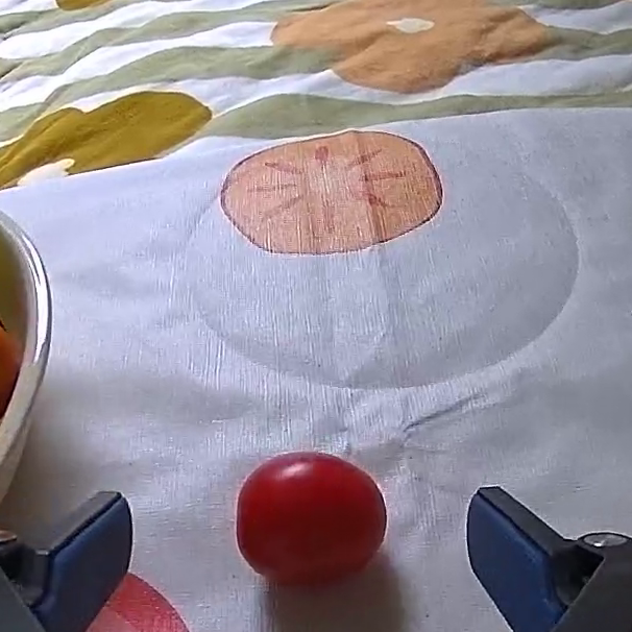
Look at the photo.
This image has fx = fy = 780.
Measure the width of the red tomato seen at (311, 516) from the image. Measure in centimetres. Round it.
3 cm.
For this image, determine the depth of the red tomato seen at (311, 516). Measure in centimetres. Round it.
17 cm.
